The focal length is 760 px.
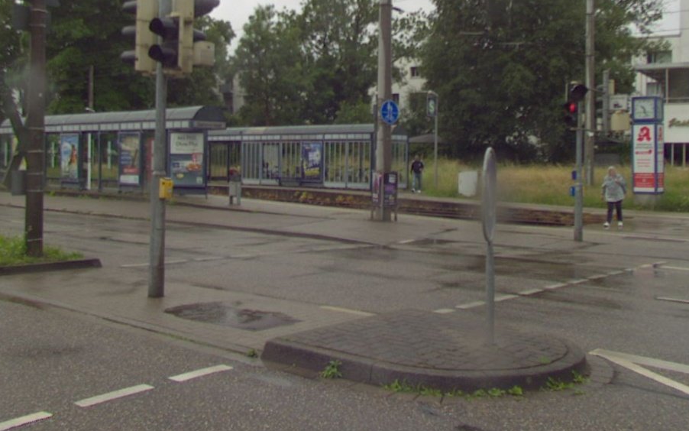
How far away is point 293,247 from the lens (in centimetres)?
1425

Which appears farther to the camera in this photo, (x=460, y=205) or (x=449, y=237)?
(x=460, y=205)

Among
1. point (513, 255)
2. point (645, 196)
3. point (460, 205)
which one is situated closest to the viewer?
point (513, 255)

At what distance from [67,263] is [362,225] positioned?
1063 centimetres

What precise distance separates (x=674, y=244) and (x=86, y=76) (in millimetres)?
52871

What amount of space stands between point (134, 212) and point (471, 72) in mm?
33859

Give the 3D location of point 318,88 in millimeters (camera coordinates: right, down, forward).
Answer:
(-2382, -11323, 69013)

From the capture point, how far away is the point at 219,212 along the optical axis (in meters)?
23.2

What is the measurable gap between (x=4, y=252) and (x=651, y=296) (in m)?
22.7

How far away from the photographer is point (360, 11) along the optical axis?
239ft

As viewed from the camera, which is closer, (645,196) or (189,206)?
(189,206)

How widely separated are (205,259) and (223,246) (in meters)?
2.64

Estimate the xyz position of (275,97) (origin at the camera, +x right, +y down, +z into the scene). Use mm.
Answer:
(-5703, -9453, 62081)

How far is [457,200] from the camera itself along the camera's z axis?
1228 inches

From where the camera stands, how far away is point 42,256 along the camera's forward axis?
10.2 m

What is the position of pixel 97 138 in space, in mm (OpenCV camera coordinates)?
(-9335, -2797, 28090)

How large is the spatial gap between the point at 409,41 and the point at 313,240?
202 feet

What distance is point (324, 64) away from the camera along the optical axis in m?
72.1

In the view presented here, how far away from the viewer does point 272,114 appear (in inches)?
2519

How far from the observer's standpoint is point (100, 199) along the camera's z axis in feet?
89.5

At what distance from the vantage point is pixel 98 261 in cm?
1044

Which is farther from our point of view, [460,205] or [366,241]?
[460,205]

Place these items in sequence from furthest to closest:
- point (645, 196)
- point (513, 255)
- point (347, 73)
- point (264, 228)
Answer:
point (347, 73), point (645, 196), point (264, 228), point (513, 255)
